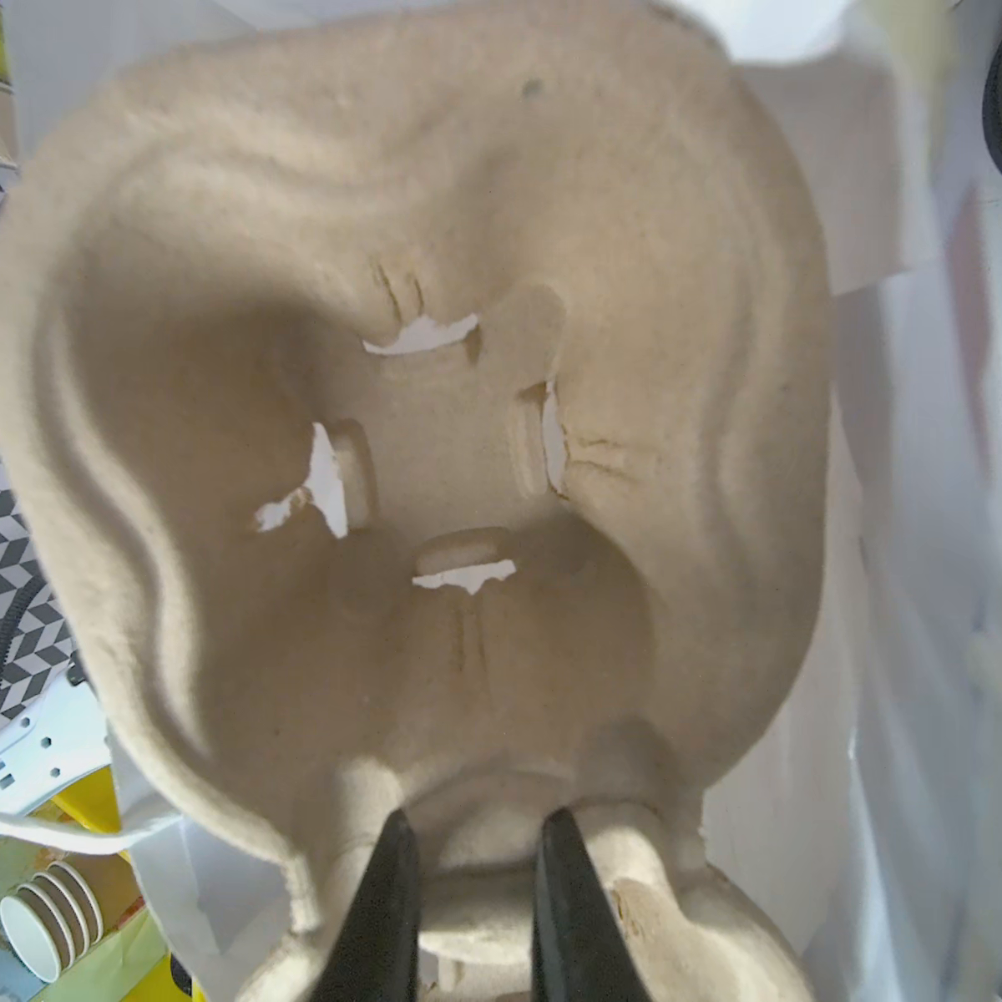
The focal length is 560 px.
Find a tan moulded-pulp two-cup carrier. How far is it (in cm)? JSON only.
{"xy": [407, 304], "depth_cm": 8.3}
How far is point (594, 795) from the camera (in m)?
0.09
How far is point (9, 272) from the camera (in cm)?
6.4
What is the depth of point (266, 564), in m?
0.10
